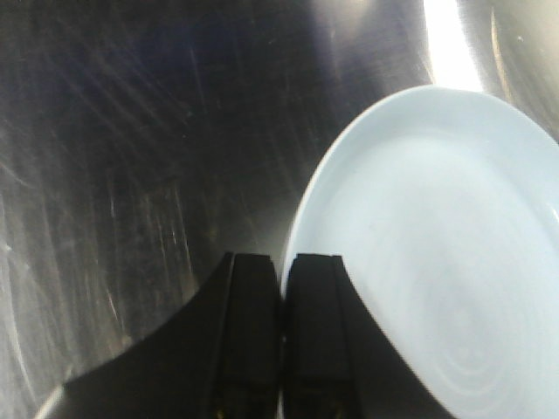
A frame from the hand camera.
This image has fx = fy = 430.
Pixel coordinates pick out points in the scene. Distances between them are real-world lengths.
the spot at pixel (355,296) ↔ the spot at pixel (478,148) distance ... 12 cm
camera range to the spot at pixel (355,296) ... 9 cm
nearest pick (the spot at pixel (122,156), the spot at pixel (345,222)) ... The spot at pixel (345,222)
the spot at pixel (33,397) distance from viewpoint ... 15 cm
more distant: the spot at pixel (478,148) or the spot at pixel (362,401) ... The spot at pixel (478,148)
measured distance the spot at pixel (122,156) to the spot at pixel (362,401) ... 16 cm
the spot at pixel (189,39) distance from lens ... 22 cm
